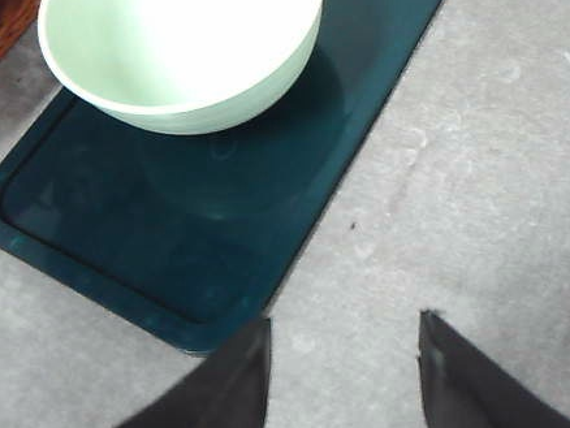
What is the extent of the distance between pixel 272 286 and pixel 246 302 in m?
0.013

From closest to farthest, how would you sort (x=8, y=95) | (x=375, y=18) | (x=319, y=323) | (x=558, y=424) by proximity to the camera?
(x=558, y=424) → (x=319, y=323) → (x=375, y=18) → (x=8, y=95)

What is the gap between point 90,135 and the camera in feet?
1.072

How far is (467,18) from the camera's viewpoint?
31.6cm

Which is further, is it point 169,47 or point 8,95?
point 8,95

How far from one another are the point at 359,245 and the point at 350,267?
0.012 metres

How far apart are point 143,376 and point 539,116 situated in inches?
8.91

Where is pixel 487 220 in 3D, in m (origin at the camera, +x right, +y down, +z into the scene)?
(0.095, 0.003, 0.271)

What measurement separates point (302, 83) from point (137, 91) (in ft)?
0.279

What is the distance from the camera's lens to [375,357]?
258mm

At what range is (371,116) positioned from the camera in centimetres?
29.7

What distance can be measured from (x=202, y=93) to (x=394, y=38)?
108mm

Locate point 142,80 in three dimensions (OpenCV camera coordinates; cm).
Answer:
(-7.4, -7.0, 31.5)

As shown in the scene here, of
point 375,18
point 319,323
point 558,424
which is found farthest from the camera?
point 375,18

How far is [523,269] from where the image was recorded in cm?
25.9

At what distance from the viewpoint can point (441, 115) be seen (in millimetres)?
296

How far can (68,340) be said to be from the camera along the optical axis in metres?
0.288

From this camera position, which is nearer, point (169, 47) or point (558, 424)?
point (558, 424)

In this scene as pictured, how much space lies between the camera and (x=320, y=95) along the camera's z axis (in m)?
0.310

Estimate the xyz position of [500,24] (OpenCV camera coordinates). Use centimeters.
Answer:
(11.8, -10.4, 31.0)

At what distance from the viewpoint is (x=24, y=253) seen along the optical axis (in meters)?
0.300

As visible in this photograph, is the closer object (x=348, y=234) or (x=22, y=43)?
(x=348, y=234)

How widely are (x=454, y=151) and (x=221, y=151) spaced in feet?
0.391
